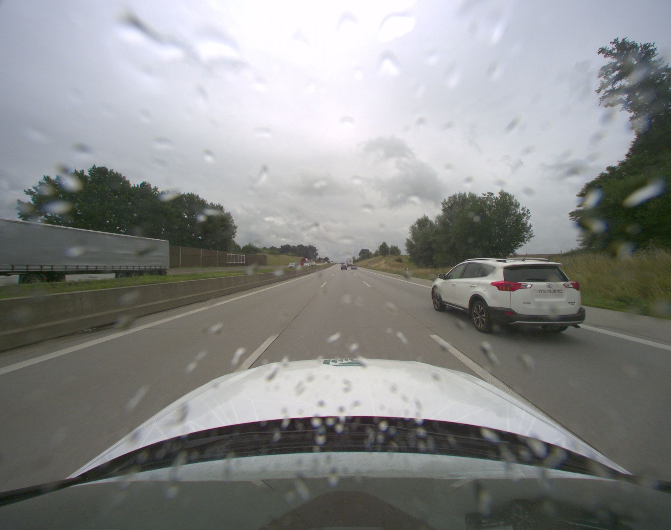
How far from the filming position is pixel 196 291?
11.2 m

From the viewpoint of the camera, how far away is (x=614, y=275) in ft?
43.8

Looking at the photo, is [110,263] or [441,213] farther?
[441,213]

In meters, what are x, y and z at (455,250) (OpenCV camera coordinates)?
(20.33, -2.19, 44.16)

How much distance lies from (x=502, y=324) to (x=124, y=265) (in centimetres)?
2650

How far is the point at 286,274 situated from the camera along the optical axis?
2922 centimetres

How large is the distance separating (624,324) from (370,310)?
6.46m

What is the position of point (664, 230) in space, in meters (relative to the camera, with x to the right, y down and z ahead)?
(28.21, -2.85, 21.81)

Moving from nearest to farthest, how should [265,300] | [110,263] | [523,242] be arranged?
[265,300]
[110,263]
[523,242]

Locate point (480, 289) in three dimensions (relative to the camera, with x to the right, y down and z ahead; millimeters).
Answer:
(3162, 588, 5665)

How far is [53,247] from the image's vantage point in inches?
621

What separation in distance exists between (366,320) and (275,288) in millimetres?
11108

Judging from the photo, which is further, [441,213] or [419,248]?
[419,248]

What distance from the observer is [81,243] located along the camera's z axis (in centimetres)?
1748

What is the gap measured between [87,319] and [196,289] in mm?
4914

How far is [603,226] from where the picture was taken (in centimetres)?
2586

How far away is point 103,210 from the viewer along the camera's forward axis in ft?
112

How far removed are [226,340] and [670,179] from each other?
37038 millimetres

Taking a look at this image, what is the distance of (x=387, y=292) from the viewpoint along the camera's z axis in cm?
1410

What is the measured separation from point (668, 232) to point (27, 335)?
1554 inches

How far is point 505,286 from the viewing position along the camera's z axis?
4833 mm

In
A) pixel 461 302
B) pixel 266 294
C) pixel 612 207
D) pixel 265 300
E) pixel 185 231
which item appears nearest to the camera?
pixel 461 302
